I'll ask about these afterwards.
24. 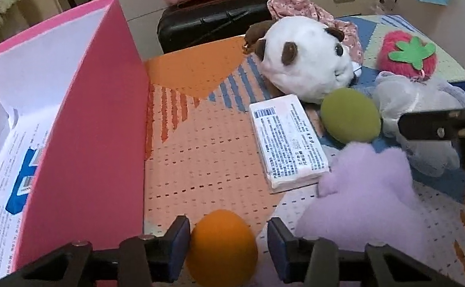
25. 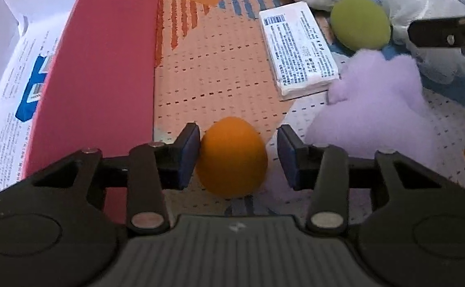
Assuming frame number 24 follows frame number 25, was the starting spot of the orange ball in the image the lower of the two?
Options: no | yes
no
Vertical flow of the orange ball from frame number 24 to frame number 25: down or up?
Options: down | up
up
